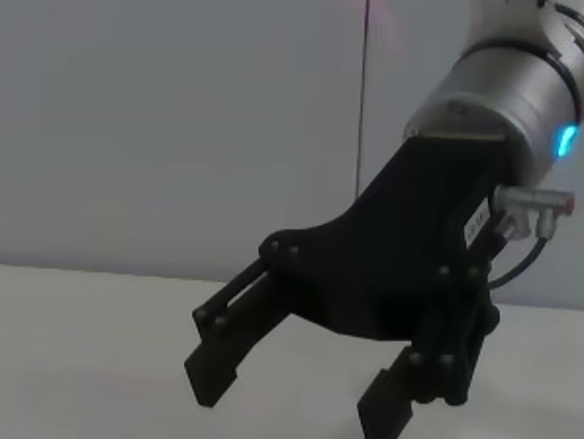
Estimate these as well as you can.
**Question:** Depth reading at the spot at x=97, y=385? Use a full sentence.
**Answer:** The camera sees the spot at x=97, y=385 at a depth of 73.9 centimetres.

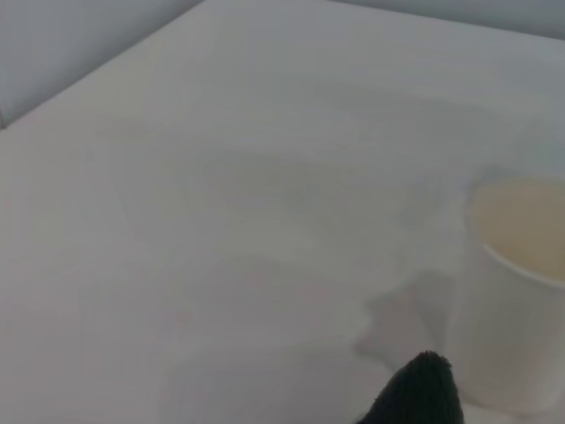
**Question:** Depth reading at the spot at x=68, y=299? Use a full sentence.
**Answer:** The camera sees the spot at x=68, y=299 at a depth of 30.7 centimetres.

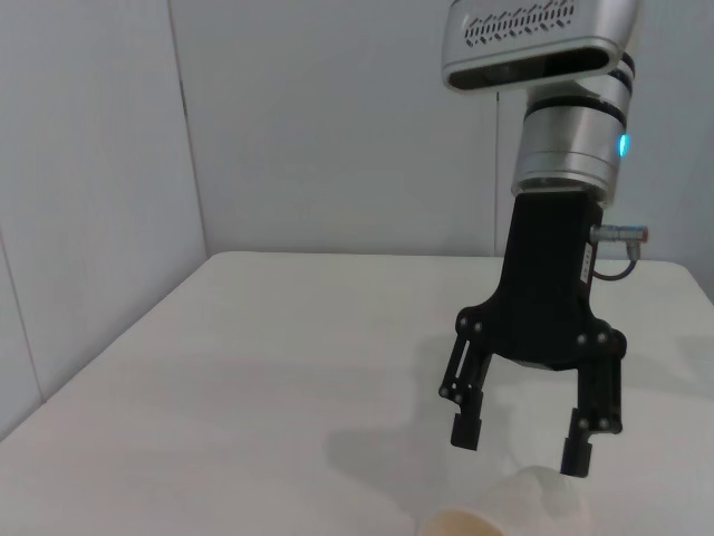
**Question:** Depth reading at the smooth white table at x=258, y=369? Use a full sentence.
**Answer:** The camera sees the smooth white table at x=258, y=369 at a depth of 62.2 centimetres.

